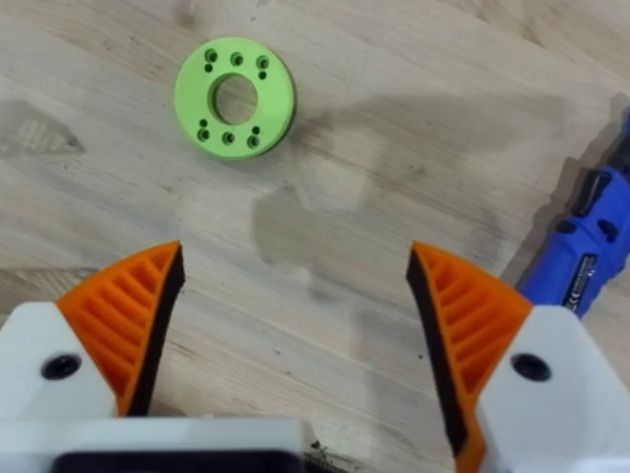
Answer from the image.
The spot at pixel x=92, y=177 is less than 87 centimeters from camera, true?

yep

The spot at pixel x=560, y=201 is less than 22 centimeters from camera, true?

nope

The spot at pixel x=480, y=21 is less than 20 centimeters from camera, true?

nope

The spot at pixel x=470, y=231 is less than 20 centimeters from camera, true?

nope

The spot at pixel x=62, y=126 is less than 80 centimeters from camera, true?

yep

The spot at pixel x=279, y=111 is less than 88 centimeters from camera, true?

yep

